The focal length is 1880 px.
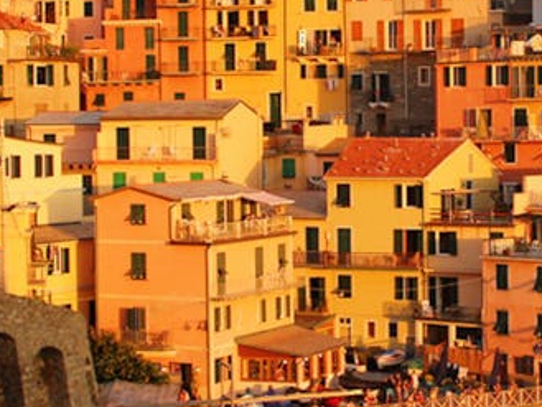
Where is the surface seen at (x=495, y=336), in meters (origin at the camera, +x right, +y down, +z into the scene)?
(6.35, 3.79, 53.27)

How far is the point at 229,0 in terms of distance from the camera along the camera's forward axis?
69263mm

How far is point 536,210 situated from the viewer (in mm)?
54180

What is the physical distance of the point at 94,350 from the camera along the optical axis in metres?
50.6

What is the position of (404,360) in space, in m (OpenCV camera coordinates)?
(3.88, 4.56, 54.79)

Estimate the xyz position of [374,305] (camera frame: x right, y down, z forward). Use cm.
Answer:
(312, 307, 5664)

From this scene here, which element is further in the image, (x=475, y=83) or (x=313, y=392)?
(x=475, y=83)

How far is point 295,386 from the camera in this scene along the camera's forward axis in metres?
51.6

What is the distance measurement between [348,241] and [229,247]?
5.73m

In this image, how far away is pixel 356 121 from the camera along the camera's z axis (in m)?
67.5

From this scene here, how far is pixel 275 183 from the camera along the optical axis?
205 feet

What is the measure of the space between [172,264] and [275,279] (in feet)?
12.2

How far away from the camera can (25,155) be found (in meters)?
55.1

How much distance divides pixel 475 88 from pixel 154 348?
15.5 meters

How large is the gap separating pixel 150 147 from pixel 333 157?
6778 mm

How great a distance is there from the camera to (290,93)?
68961 mm

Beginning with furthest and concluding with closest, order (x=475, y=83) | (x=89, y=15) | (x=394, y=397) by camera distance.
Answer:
(x=89, y=15)
(x=475, y=83)
(x=394, y=397)

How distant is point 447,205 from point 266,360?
7.99m

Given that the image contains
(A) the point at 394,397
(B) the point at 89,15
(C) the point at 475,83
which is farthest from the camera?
(B) the point at 89,15

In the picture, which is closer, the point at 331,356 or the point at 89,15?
the point at 331,356

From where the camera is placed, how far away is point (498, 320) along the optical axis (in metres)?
53.2

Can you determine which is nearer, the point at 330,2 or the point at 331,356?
the point at 331,356

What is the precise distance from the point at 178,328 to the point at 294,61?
19356 millimetres
